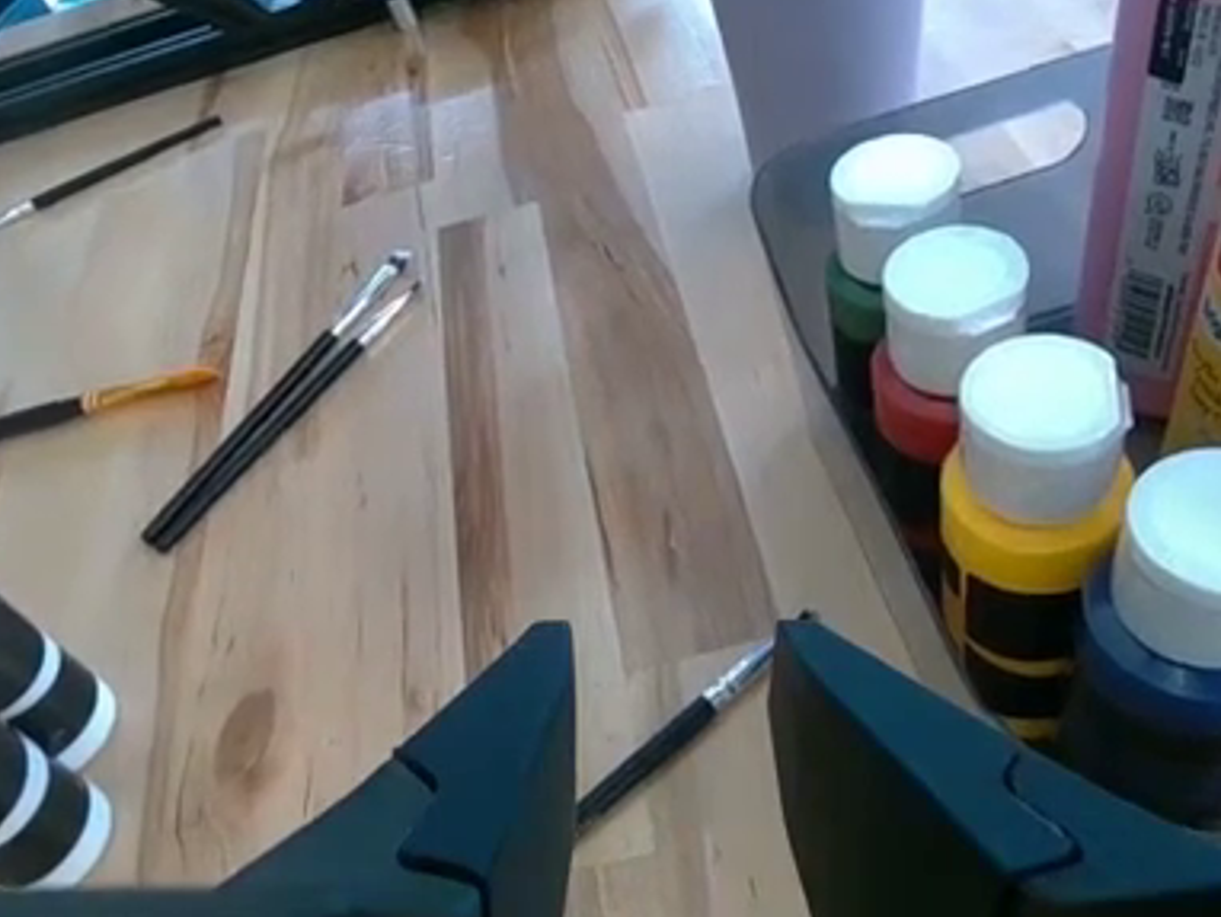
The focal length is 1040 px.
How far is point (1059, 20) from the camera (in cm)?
42.3
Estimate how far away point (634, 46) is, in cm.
49.4
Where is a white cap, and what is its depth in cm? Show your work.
Pixel: (899, 170)
Edges: (836, 214), (957, 200)
Apparent size = √((957 − 836)² + (214 − 200)²) = 122 px
Real size ≈ 2.4 cm
Depth = focal length × real size ÷ apparent size = 1040 × 2.4 ÷ 122 = 20.5 cm
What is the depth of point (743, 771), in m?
0.251
